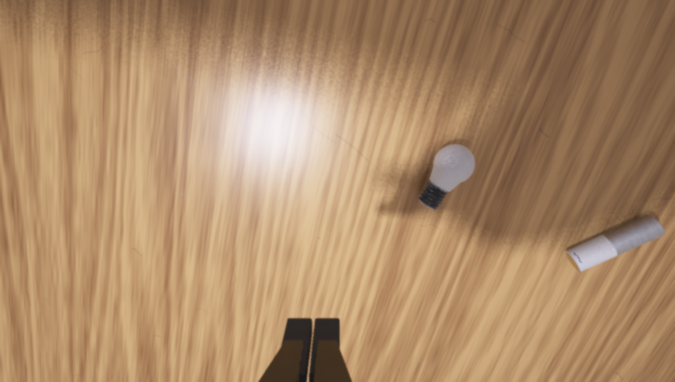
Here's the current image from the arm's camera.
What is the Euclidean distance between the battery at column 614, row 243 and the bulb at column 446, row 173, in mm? 113
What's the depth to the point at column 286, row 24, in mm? 206
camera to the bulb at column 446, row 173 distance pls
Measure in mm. 204
